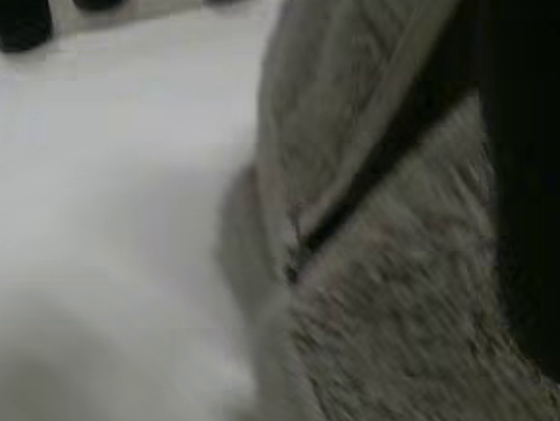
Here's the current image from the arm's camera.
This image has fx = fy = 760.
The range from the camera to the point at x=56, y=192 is 0.35 meters.
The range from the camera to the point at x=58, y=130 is 0.43 meters.
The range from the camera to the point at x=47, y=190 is 0.35 meters.
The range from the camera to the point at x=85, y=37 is 0.70 meters.
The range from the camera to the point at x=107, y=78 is 0.53 meters.
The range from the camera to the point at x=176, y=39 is 0.65 meters.
